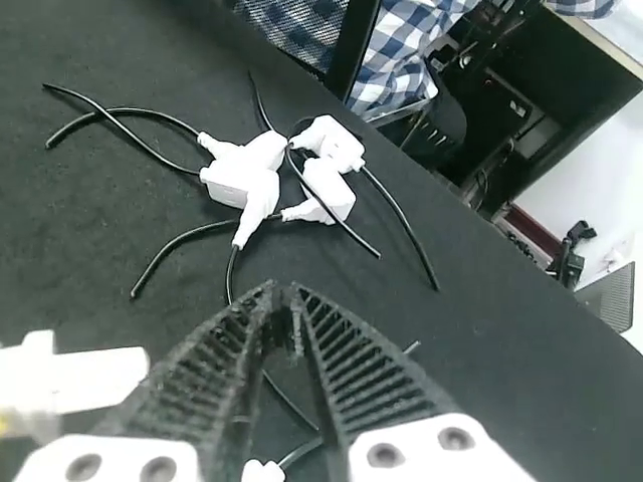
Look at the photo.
> Is the spot at 377,124 in front of the spot at 616,30, as seen from the camera?
[A] No [B] Yes
[B]
> Is the spot at 586,276 in front of the spot at 386,23, as seen from the camera?
[A] Yes [B] No
[B]
> Is the spot at 428,450 in front of the spot at 520,298, as seen from the camera?
[A] Yes [B] No
[A]
